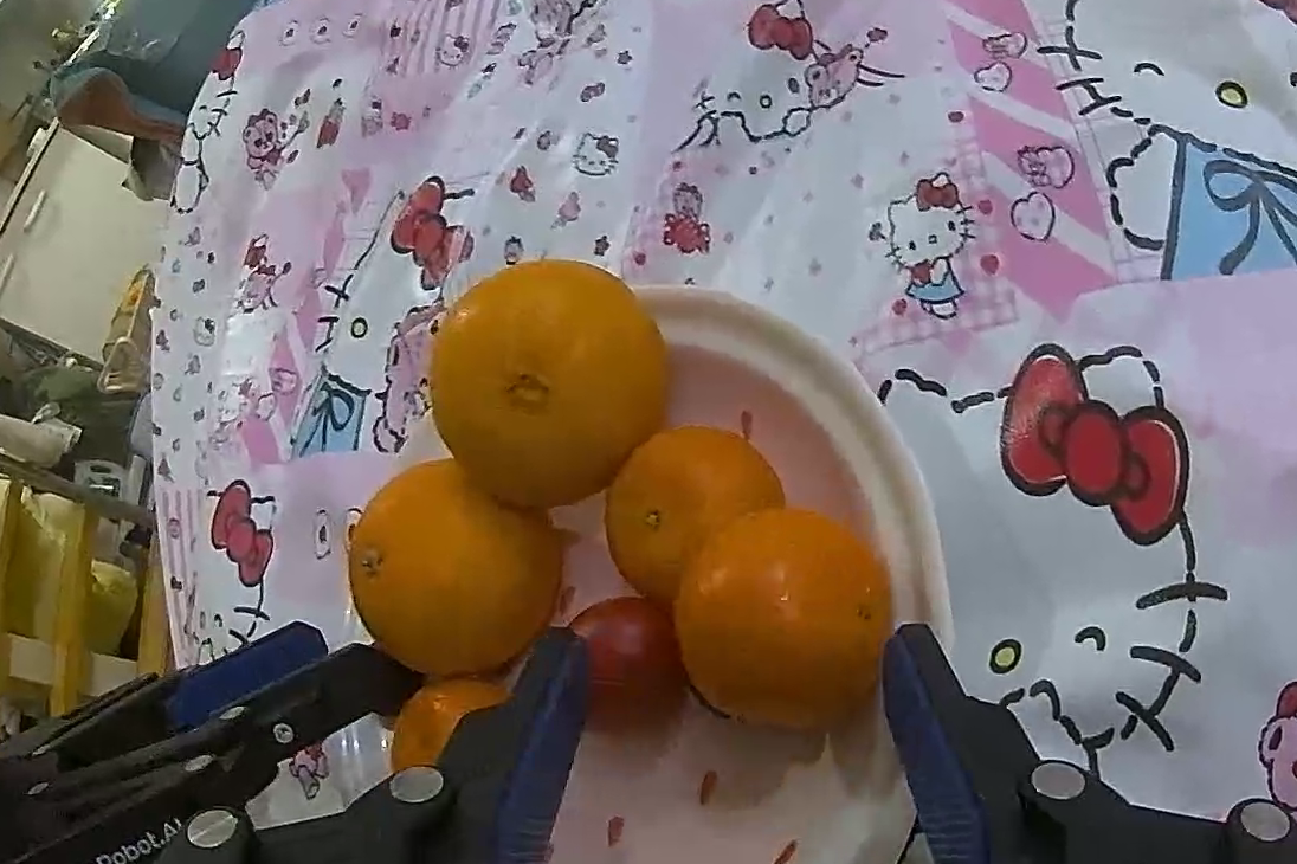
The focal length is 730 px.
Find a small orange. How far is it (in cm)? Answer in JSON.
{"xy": [780, 617], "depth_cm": 13.0}
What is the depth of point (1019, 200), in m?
0.162
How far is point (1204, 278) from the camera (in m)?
0.132
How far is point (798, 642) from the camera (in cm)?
12.9
